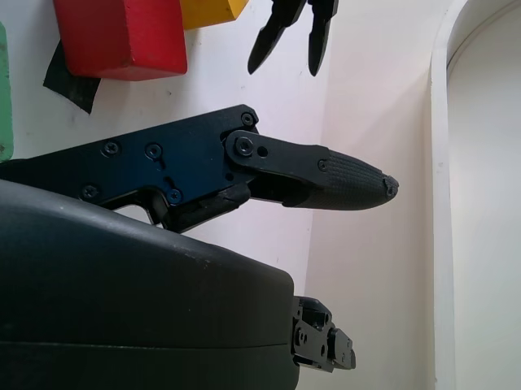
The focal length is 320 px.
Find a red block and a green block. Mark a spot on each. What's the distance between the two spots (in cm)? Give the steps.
Red block: pixel (122, 36), depth ≈ 15.7 cm
Green block: pixel (4, 97), depth ≈ 10.8 cm
Difference in the image plane ≈ 4.8 cm
Depth difference = 15.7 - 10.8 = 4.9 cm
Distance = sqrt(difference in the image plane^2 + depth difference^2) = sqrt(4.8^2 + 4.9^2) = 6.9 cm
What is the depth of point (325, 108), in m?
0.614
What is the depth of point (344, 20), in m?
0.676
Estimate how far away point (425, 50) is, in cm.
58.3
